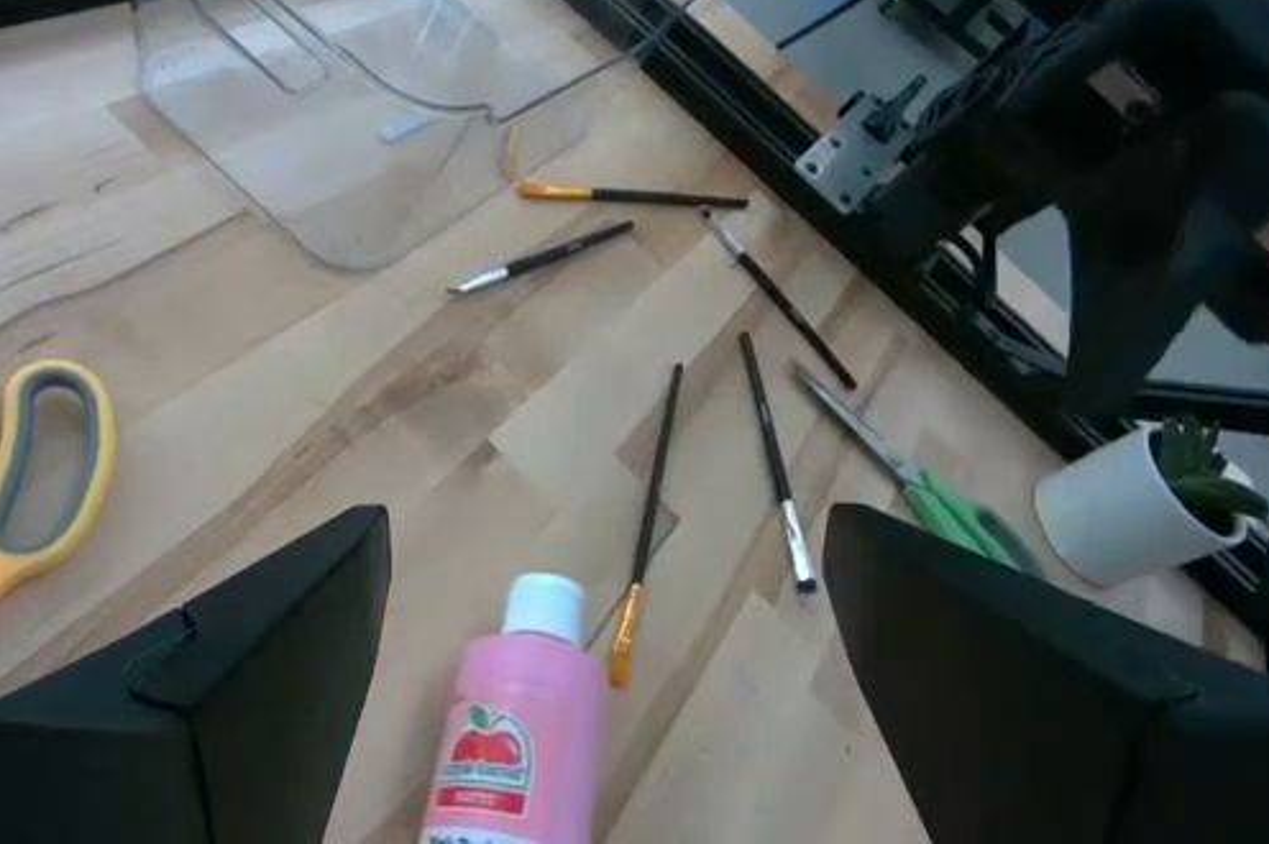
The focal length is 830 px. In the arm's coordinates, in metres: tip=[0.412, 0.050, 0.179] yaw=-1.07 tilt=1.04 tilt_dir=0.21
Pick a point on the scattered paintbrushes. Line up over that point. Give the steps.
Scattered paintbrushes: pixel (766, 425)
Going straight down, the gripper lands at: (296, 785)
Offset right in the picture ≈ 0.210 m
Offset up in the picture ≈ 0.185 m
Picture right, in the arm's axes = (cos(yaw), sin(yaw)) = (cos(-1.07), sin(-1.07)) = (0.480, -0.877)
Picture up, in the arm's axes = (-sin(yaw), cos(yaw)) = (0.877, 0.480)
Move = offset right * picture right + offset up * picture up = 0.210 * (0.480, -0.877) + 0.185 * (0.877, 0.480) = (0.263, -0.095) m
New position = tip + move = (0.412, 0.050) + (0.263, -0.095) = (0.675, -0.045) m
Distance to move = sqrt(0.263^2 + (-0.095)^2) = 0.280 m
Lined up before the move (within 0.02 m)? 0.280 >= 0.02, so no
